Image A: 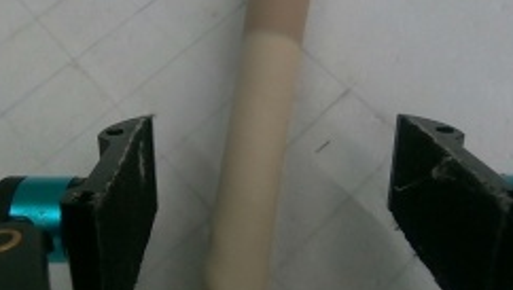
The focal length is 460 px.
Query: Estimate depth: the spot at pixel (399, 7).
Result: 13.2 cm
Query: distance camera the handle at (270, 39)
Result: 12.0 cm
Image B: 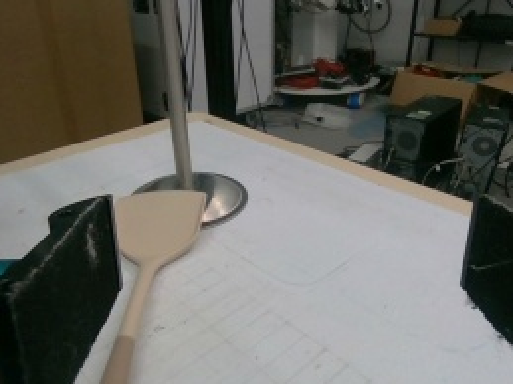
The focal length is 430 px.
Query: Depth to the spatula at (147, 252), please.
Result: 41.8 cm
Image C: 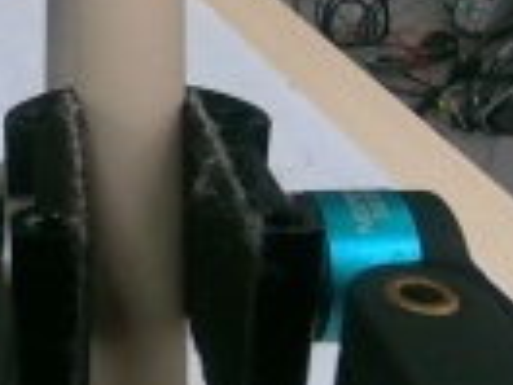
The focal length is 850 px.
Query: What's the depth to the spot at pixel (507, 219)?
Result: 53.7 cm
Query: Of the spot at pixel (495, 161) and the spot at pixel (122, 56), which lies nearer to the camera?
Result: the spot at pixel (122, 56)
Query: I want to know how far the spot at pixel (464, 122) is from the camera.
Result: 161.9 cm
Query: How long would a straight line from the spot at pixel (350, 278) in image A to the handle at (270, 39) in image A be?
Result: 6.2 cm
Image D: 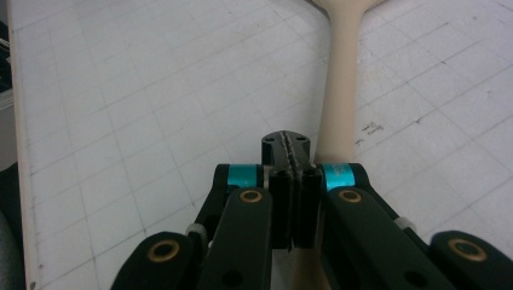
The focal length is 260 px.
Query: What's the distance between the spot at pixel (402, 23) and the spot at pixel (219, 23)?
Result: 11.1 cm
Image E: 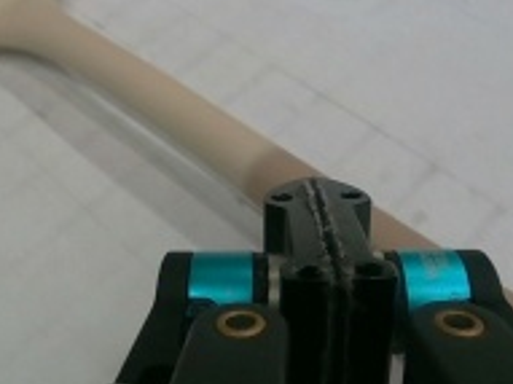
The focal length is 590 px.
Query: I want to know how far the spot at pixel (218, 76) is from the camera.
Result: 17.9 cm
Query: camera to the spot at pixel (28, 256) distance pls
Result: 14.5 cm
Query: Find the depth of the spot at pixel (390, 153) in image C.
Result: 54.9 cm
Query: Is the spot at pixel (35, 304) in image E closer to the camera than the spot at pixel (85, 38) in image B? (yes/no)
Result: yes
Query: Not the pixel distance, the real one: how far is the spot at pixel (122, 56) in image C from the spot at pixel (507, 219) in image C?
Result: 47.0 cm
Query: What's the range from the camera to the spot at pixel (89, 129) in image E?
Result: 16.8 cm
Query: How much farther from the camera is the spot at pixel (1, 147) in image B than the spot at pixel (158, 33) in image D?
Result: 168.9 cm
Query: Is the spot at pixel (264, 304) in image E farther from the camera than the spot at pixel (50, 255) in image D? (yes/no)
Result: no
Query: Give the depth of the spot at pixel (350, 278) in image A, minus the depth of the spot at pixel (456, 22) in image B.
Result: -287.8 cm
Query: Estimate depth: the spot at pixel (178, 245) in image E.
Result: 14.4 cm
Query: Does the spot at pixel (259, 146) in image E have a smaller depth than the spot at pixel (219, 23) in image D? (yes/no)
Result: yes
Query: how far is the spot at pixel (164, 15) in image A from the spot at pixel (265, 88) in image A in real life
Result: 4.0 cm
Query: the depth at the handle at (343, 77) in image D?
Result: 13.2 cm
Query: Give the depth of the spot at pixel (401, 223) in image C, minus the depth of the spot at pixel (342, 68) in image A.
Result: -4.0 cm
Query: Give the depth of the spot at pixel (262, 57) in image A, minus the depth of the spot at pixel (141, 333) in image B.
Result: -21.6 cm
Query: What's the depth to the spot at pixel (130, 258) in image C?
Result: 9.9 cm
